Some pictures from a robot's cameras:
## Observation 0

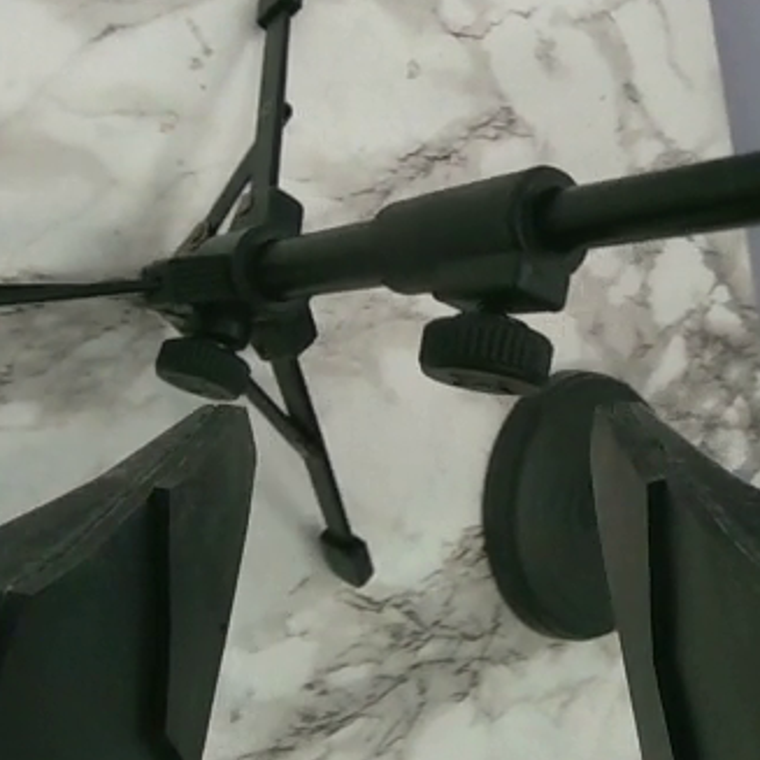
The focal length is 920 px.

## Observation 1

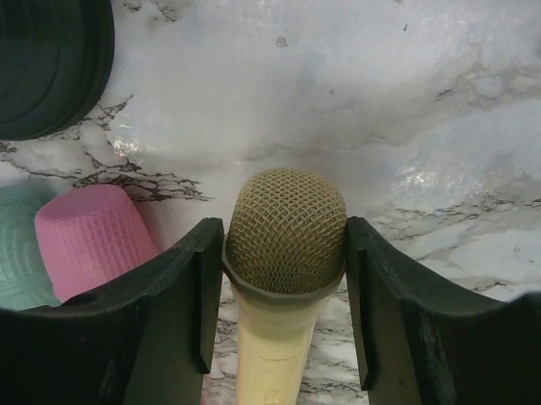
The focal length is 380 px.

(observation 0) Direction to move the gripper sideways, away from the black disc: left.
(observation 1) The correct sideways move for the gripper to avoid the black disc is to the right.
